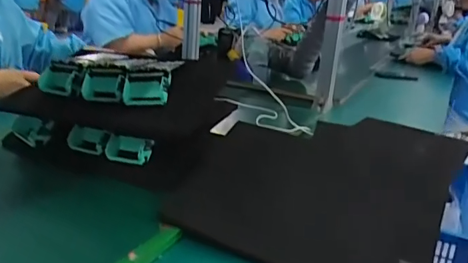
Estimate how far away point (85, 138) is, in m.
0.72
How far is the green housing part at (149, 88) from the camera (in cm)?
69.9
